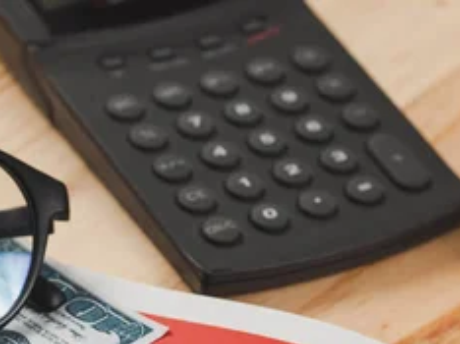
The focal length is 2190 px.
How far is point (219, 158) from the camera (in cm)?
54.6
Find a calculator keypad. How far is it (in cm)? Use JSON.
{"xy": [266, 144], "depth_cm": 55.1}
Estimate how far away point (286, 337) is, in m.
0.51
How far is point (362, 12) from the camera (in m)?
0.62
